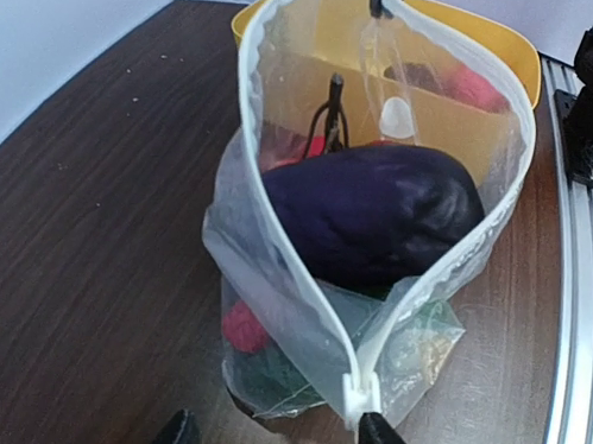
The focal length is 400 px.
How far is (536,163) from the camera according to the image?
1.378ft

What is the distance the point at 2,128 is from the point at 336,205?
55.3 cm

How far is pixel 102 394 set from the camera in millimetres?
266

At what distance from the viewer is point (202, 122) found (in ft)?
1.492

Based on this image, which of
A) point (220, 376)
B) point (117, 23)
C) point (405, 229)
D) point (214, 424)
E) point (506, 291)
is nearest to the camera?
point (405, 229)

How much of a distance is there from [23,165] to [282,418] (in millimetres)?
427

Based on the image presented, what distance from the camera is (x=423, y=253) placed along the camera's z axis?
0.539 feet

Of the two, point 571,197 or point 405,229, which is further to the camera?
point 571,197

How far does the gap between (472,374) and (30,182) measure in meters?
0.501

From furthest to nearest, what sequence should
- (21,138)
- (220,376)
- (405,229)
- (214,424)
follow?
(21,138), (220,376), (214,424), (405,229)

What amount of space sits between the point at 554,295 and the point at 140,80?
573 mm

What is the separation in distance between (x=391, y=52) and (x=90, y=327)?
30.4 centimetres

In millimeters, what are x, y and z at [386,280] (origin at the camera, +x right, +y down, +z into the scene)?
(40, 26, 173)

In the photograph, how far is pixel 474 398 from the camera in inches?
10.53

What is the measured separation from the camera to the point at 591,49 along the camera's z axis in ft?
1.148

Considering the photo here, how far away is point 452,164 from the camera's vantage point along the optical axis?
0.560 ft

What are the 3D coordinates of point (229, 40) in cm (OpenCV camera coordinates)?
(-10.2, -28.5, 57.8)

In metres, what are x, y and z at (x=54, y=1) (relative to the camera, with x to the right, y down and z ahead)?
(-0.370, -0.344, 0.474)

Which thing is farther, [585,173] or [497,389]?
[585,173]

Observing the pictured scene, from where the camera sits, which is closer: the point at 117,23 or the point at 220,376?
the point at 220,376

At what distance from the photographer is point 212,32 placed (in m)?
0.598

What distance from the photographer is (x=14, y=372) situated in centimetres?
26.9

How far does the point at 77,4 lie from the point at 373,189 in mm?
625
